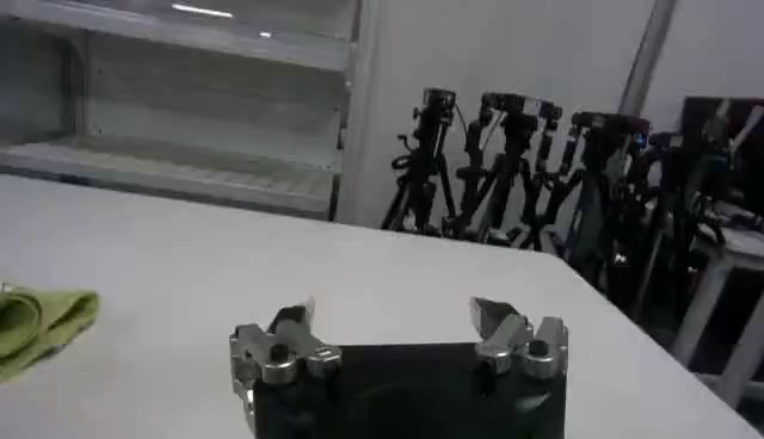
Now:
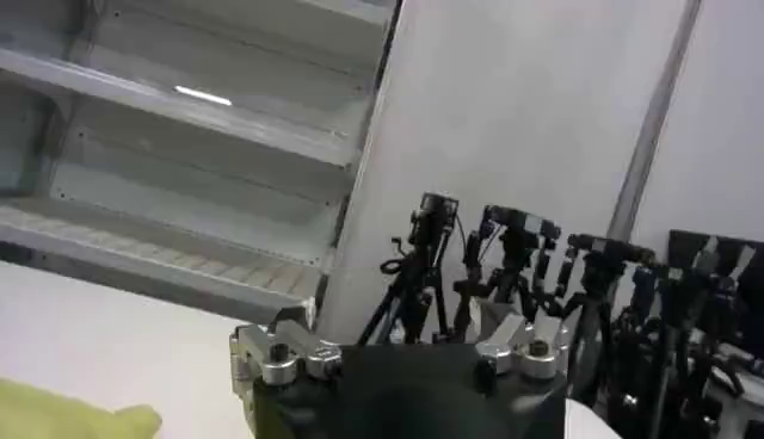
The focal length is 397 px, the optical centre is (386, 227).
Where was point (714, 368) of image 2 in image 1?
[701, 224]
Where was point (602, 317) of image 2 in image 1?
[601, 191]
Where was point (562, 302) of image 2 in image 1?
[566, 180]
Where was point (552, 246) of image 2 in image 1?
[554, 126]
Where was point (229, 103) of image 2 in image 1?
[230, 15]
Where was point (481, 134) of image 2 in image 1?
[482, 17]
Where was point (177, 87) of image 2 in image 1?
[175, 6]
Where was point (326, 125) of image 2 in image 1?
[323, 30]
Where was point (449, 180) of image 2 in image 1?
[452, 73]
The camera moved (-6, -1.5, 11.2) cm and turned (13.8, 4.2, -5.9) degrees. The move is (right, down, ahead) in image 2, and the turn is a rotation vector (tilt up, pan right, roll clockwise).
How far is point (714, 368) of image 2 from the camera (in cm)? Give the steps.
In image 1: (701, 224)
Lens distortion: small
With the camera's turn undone = (701, 224) rotated by (-13.8, -4.2, 5.9) degrees = (660, 350)
Parallax in x = 660 - 714 = -54 px
Pixels from centre = 660 - 386 = 274 px
Depth = (focal length · move right - pixels from centre · move ahead) / parallax = (397 · (-6) - 274 · 11.2) / (-54) = (-2382 - 3068.8) / (-54) = -5450.8 / (-54) = 100.9 cm
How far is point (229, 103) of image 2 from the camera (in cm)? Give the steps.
In image 1: (230, 15)
Lens distortion: small
With the camera's turn undone = (230, 15) rotated by (-13.8, -4.2, 5.9) degrees = (229, 107)
Parallax in y = 107 - 103 = 4 px, too small to triangulate
Depth by eye ≈ 125.0 cm
